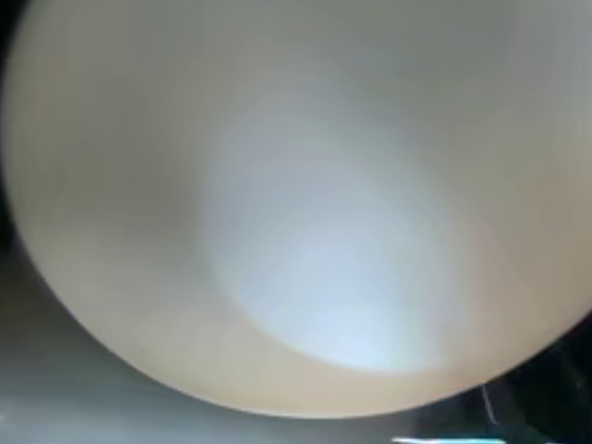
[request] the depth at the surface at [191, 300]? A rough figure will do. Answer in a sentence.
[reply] From the lens, the surface at [191, 300] is about 8 cm away.
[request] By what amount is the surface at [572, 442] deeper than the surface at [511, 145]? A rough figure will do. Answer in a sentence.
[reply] From the viewpoint, the surface at [572, 442] is farther than the surface at [511, 145] by approximately 2 cm.
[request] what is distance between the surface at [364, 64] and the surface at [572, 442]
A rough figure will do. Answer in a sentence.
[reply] The estimated distance from the surface at [572, 442] to the surface at [364, 64] is 5 cm.
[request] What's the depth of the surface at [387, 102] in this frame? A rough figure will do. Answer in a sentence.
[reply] The camera sees the surface at [387, 102] at a depth of 7 cm.
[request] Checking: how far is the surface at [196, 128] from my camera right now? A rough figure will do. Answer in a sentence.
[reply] The distance from the camera to the surface at [196, 128] is 7 cm.
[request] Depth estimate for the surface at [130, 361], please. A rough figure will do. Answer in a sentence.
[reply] The surface at [130, 361] sits 8 cm from the camera.
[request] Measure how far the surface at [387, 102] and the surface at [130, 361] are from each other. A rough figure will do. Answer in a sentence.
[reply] The vector from the surface at [387, 102] to the surface at [130, 361] has a length of 4 cm.
